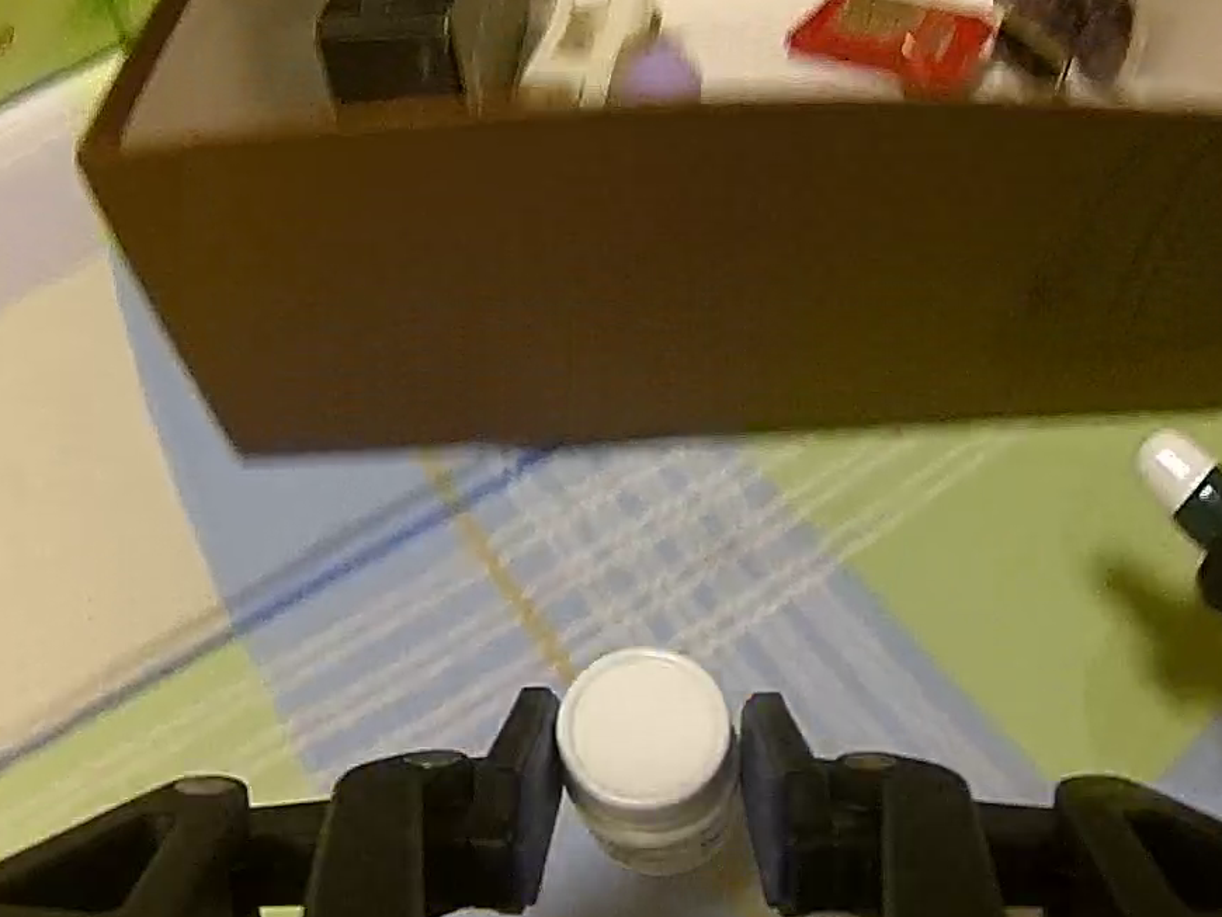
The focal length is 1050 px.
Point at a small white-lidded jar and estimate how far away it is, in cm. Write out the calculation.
Location: (644, 730)
Endpoints: (567, 782), (733, 739)
Apparent span = √((733 - 567)² + (782 - 739)²) = 171 px
Physical span ≈ 2.2 cm
Distance from the camera = focal length · physical span / apparent span = 1050 · 2.2 / 171 = 13.5 cm
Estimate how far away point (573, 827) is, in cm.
23.2
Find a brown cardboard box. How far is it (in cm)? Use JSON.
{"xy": [791, 261], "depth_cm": 23.3}
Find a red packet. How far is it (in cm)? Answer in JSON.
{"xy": [931, 45], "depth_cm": 36.2}
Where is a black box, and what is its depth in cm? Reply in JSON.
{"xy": [424, 14], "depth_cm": 28.2}
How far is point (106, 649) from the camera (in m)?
0.259
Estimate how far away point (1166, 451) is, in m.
0.197
